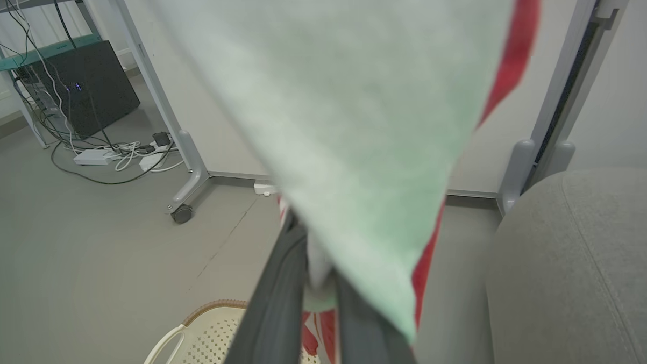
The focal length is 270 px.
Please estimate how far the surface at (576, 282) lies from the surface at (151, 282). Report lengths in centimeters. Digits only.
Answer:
85.1
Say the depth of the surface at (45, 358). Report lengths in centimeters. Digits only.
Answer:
55.4
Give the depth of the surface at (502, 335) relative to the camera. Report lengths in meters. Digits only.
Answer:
0.356
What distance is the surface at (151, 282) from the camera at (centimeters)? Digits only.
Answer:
69.0
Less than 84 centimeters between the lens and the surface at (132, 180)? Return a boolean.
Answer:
false
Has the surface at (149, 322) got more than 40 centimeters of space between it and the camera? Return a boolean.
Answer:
true
